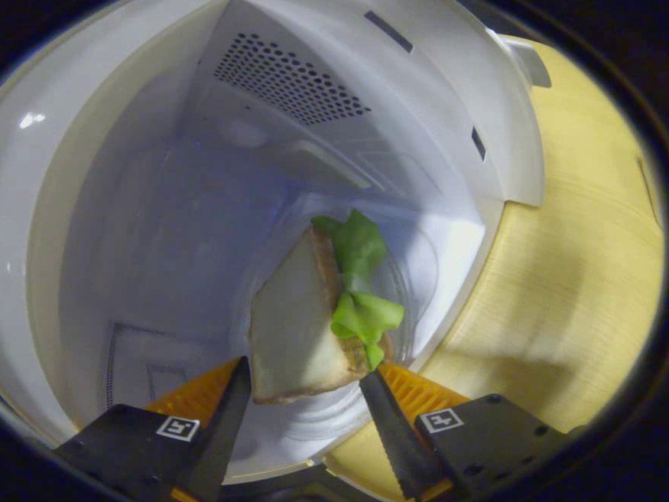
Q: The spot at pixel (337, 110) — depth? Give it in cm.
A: ~8.5 centimetres
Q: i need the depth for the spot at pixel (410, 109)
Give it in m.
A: ~0.070 metres
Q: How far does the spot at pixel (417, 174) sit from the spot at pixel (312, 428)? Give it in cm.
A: ~22.4 centimetres
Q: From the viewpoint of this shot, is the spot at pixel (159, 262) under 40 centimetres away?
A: yes
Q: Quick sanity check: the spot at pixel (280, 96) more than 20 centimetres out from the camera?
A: no
